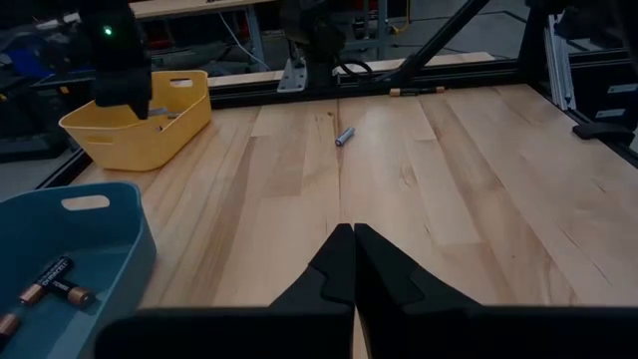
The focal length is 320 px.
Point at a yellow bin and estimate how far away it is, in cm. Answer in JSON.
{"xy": [130, 144], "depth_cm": 42.0}
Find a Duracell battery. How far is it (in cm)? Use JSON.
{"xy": [61, 267], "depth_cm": 31.0}
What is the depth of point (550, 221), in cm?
31.1
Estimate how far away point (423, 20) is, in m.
3.59
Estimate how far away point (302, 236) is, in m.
0.33
